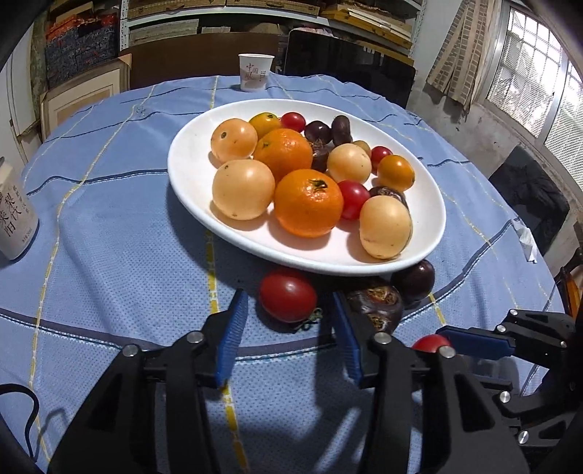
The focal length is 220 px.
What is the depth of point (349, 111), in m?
0.389
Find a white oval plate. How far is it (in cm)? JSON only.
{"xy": [190, 175], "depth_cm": 15.2}
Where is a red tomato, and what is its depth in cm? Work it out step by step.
Position in the image: (287, 298)
Endpoints: (264, 277), (310, 315)
Span in pixels = √((310 − 264)² + (315 − 277)²) = 60 px
Real span ≈ 3.1 cm
Depth = focal length × real span / span in pixels = 220 × 3.1 / 60 = 11.4 cm
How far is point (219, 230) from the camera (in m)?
0.110
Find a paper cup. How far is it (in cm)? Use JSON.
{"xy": [254, 71], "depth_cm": 34.8}
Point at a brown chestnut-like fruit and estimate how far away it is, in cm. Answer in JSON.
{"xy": [375, 306], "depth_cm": 11.3}
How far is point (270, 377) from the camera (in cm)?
10.2
